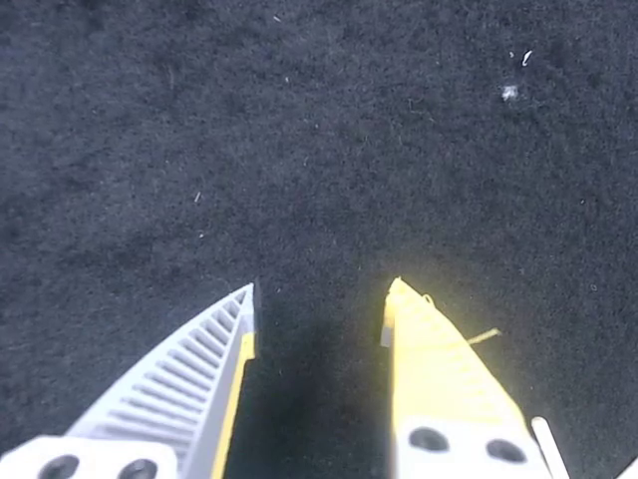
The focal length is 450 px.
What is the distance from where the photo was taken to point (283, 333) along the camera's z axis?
0.144 meters

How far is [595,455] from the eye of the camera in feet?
0.594

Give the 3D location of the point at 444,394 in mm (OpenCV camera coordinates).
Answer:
(27, 32, 89)

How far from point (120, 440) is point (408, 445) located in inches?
1.92

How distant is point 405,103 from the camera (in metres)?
0.162

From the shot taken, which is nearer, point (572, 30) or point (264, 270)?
point (264, 270)

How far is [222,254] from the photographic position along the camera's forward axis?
0.139 meters

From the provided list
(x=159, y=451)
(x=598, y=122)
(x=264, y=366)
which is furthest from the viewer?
(x=598, y=122)

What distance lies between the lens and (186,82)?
0.453 ft

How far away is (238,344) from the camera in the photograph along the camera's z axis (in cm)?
10.9

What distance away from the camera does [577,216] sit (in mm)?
185

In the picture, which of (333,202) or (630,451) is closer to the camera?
(333,202)

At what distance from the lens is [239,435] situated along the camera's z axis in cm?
13.9

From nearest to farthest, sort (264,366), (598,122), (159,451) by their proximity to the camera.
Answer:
(159,451) < (264,366) < (598,122)

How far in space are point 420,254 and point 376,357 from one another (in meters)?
0.039

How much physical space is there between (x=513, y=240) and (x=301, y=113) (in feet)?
0.312

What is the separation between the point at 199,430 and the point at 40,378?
6.8cm

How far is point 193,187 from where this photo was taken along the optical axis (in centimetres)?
13.7

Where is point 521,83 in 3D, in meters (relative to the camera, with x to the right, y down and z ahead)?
(0.084, -0.059, 0.178)

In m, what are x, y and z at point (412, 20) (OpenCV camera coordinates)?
(0.038, -0.077, 0.164)

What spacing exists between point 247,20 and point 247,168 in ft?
0.154

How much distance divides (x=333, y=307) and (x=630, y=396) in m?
0.138

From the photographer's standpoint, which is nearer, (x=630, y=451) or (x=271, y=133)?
(x=271, y=133)
